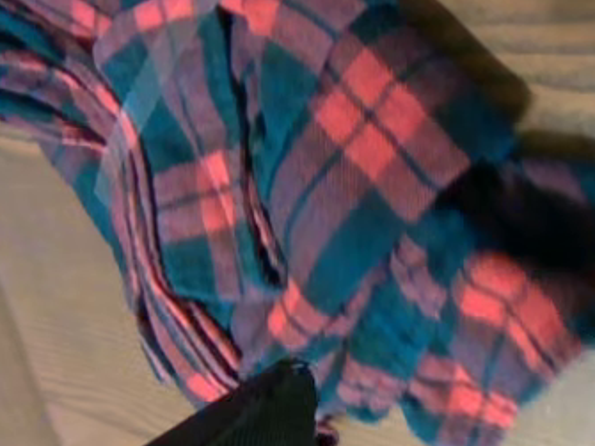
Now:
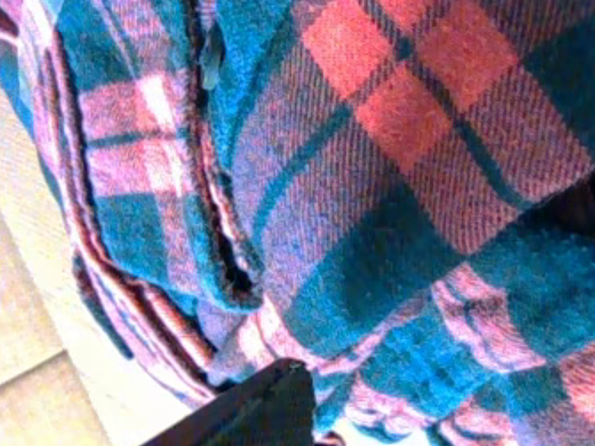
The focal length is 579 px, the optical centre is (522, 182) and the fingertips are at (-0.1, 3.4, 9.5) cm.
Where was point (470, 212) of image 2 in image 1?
[410, 197]
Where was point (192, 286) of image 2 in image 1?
[234, 291]
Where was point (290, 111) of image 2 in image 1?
[307, 156]
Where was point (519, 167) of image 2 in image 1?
[433, 168]
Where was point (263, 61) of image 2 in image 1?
[291, 131]
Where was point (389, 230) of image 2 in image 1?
[366, 214]
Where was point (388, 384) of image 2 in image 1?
[369, 359]
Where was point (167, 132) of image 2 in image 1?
[222, 188]
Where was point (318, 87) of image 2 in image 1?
[323, 141]
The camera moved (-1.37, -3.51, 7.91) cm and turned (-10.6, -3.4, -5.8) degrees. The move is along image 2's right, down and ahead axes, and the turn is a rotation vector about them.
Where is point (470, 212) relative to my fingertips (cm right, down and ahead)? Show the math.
Match in image 1: (410, 197)
Lens distortion: small
Without the rotation = (410, 197) rotated by (10.6, 3.4, 5.8) degrees = (449, 80)
Parallax in y = 80 - 212 = -132 px
Pixels from centre = 80 - 182 = -102 px
Depth = (focal length · move down - pixels from centre · move ahead) / parallax = (579 · (-3.51) - (-102) · 7.91) / (-132) = (-2032.29 - (-806.82)) / (-132) = -1225.47 / (-132) = 9.3 cm
Right of the camera = (x - centre x) · depth / focal length = (470 - 522) · 9.3 / 579 = -0.8 cm
Down from the camera = (y - centre y) · depth / focal length = (212 - 182) · 9.3 / 579 = 0.5 cm
From the fingertips = (right, down, depth) - fingertips = (-0.8, 0.5, 9.3) - (-0.1, 3.4, 9.5) = (-0.7, -2.9, -0.2) cm
Is that point where the fingertips would close? no
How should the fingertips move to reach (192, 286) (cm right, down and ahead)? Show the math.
Match in image 1: (234, 291)
Lens distortion: small
Without the rotation = (234, 291) rotated by (10.6, 3.4, 5.8) degrees = (275, 155)
Parallax in y = 155 - 286 = -131 px
Pixels from centre = 155 - 182 = -27 px
Depth = (focal length · move down - pixels from centre · move ahead) / parallax = (579 · (-3.51) - (-27) · 7.91) / (-131) = (-2032.29 - (-213.57)) / (-131) = -1818.72 / (-131) = 13.9 cm
Right of the camera = (x - centre x) · depth / focal length = (192 - 522) · 13.9 / 579 = -7.9 cm
Down from the camera = (y - centre y) · depth / focal length = (286 - 182) · 13.9 / 579 = 2.5 cm
From the fingertips = (right, down, depth) - fingertips = (-7.9, 2.5, 13.9) - (-0.1, 3.4, 9.5) = (-7.8, -0.9, 4.4) cm
Is that point where the fingertips would close? no
